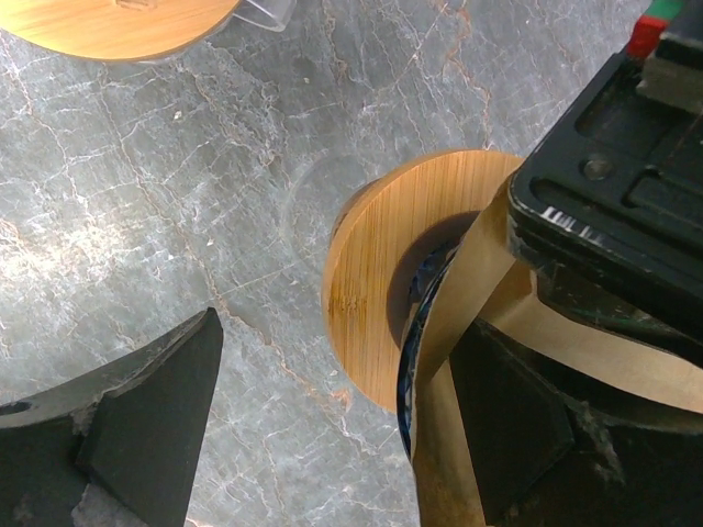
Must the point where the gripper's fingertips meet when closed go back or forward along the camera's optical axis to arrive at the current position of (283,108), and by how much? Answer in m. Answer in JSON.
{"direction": "forward", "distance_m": 0.122}

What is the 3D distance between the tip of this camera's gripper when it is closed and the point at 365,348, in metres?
0.020

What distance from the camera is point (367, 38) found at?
275mm

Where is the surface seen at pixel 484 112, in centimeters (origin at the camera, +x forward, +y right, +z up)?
(31.0, 8.6, 9.8)

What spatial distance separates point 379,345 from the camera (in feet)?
0.533

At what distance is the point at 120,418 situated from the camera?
80 millimetres

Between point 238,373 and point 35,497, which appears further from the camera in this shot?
point 238,373

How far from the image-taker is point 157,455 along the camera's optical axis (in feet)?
0.314

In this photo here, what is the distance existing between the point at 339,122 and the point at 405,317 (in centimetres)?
16.1

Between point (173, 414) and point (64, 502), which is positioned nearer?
point (64, 502)

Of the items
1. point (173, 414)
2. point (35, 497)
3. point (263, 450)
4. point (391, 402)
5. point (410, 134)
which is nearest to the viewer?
point (35, 497)

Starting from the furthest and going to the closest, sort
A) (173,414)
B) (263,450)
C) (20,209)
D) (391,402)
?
1. (263,450)
2. (20,209)
3. (391,402)
4. (173,414)

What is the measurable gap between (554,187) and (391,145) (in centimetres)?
23.7

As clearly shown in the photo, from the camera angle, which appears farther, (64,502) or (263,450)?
(263,450)

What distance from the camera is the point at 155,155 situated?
0.844ft

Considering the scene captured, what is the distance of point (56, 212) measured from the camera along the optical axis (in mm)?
250

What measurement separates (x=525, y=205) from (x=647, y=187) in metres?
0.015

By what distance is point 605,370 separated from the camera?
0.144 meters

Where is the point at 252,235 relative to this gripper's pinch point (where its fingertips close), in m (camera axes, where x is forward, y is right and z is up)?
(0.136, -0.054, 0.034)

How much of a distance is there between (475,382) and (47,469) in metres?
0.093

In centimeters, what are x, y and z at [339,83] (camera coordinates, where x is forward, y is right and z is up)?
(27.7, -0.7, 10.5)

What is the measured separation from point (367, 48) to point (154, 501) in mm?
256

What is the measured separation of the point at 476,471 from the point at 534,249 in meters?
0.072

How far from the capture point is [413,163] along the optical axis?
0.153m

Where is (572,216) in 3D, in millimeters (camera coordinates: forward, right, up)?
(66, 30, 6)

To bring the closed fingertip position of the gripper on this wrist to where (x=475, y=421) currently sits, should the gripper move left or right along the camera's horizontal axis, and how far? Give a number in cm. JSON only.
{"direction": "right", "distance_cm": 3.7}

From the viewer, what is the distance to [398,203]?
15.2 cm
